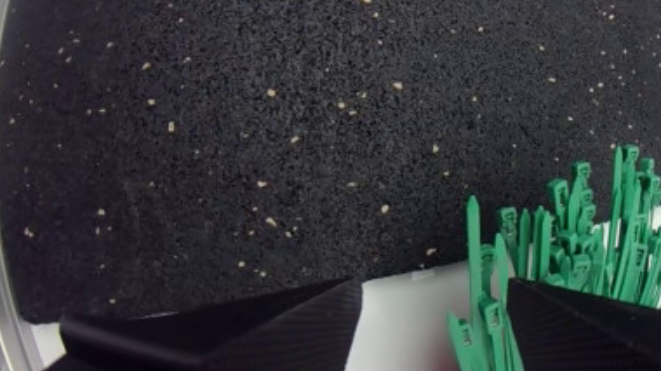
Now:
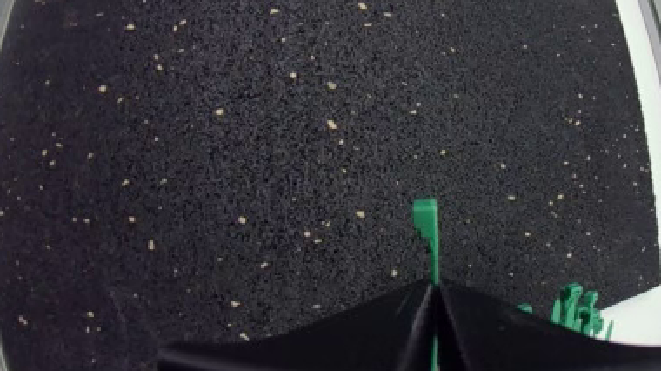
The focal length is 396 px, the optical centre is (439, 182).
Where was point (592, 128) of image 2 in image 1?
[626, 23]
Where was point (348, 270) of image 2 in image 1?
[386, 144]
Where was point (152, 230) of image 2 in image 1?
[172, 111]
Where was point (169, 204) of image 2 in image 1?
[193, 82]
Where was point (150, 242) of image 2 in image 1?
[170, 124]
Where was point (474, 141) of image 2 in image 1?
[511, 22]
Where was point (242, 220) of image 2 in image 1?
[271, 93]
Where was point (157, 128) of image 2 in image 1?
[182, 9]
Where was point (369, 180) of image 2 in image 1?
[406, 51]
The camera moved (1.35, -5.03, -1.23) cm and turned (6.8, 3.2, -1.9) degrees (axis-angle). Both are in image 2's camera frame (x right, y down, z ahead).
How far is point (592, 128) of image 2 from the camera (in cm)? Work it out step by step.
Same point in image 1: (626, 23)
Lens distortion: too large to triangulate
Depth: about 34.7 cm
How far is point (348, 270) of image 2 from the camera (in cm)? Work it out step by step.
Same point in image 1: (386, 144)
Lens distortion: small
With the camera's turn undone = (386, 144) rotated by (-6.8, -3.2, 1.9) degrees = (364, 189)
Disparity in y = 189 - 270 = -81 px
Pixels from centre = 189 - 182 = 7 px
Depth = (focal length * move down - pixels from centre * move ahead) / disparity = (396 * (-5.03) - 7 * (-1.23)) / (-81) = (-1991.88 - (-8.61)) / (-81) = -1983.27 / (-81) = 24.5 cm
